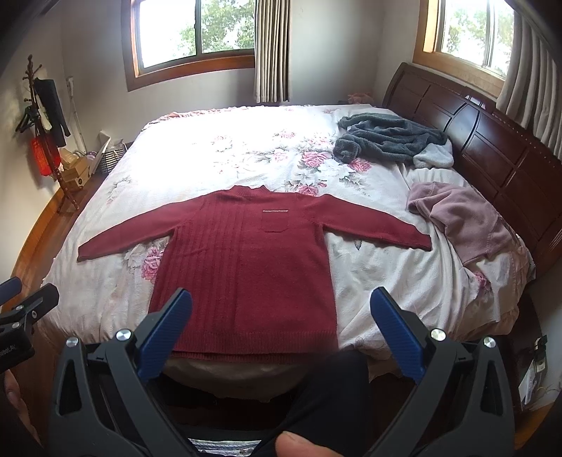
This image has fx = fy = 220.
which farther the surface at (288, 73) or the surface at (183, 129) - the surface at (288, 73)
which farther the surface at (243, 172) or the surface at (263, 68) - the surface at (263, 68)
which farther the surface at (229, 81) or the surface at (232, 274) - the surface at (229, 81)
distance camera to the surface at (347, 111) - 1.37 m
